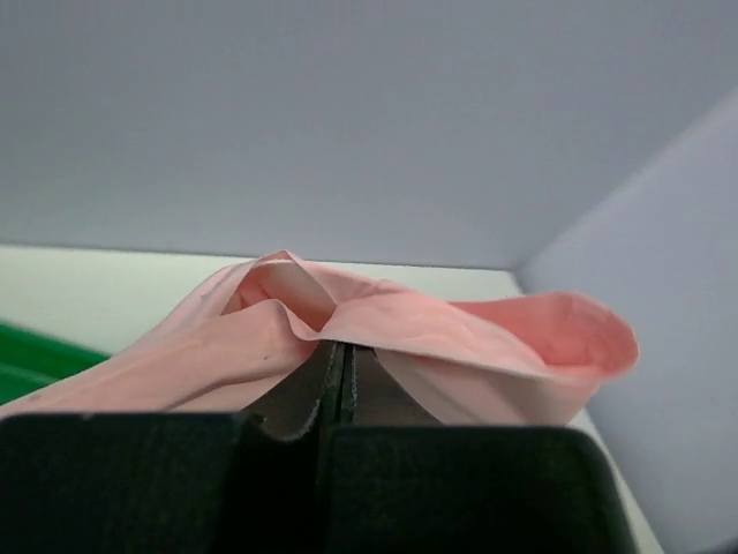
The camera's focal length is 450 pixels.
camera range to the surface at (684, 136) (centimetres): 76
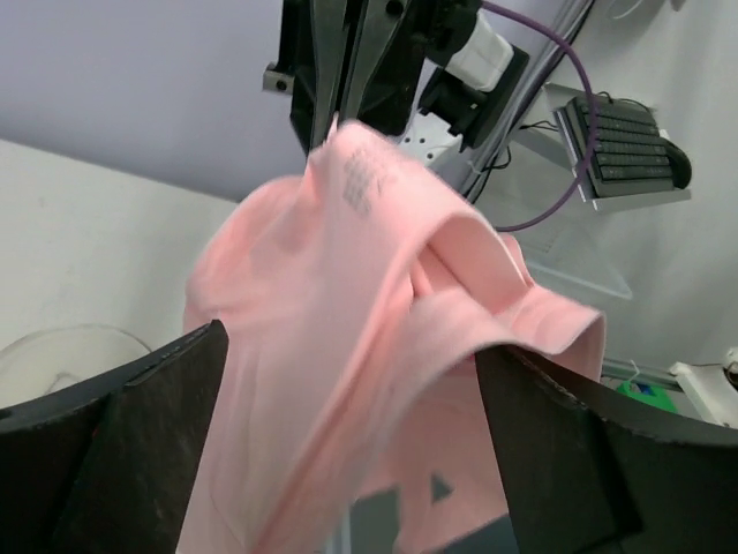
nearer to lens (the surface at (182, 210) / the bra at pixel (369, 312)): bra at pixel (369, 312)
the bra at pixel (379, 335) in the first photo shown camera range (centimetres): 13
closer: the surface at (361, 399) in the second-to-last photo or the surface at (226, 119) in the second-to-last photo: surface at (361, 399) in the second-to-last photo
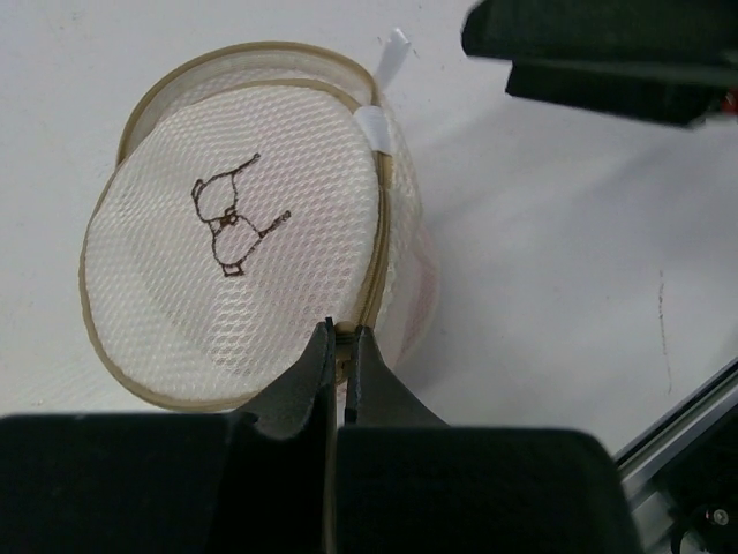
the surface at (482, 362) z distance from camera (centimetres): 33
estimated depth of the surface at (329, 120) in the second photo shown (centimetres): 18
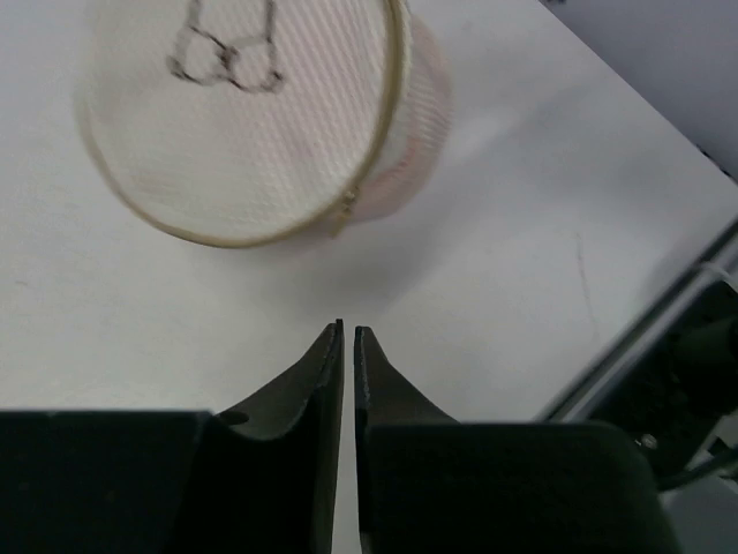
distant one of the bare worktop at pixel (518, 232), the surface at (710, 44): surface at (710, 44)
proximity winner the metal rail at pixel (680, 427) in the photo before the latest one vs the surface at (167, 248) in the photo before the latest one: surface at (167, 248) in the photo before the latest one
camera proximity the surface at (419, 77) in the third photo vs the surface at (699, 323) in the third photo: surface at (699, 323) in the third photo
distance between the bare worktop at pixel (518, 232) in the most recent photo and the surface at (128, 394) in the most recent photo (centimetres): 32
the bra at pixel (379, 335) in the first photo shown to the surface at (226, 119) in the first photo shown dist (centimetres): 41
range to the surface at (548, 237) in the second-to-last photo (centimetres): 37
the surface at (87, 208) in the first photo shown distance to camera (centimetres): 51
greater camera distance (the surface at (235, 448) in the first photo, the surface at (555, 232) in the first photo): surface at (555, 232) in the first photo
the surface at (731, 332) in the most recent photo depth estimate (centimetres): 31
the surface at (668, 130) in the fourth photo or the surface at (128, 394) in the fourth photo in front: surface at (128, 394) in the fourth photo
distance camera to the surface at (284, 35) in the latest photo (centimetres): 20
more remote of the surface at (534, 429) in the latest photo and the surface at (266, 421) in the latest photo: surface at (266, 421) in the latest photo
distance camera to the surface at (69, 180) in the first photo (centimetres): 47
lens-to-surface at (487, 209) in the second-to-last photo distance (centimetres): 38
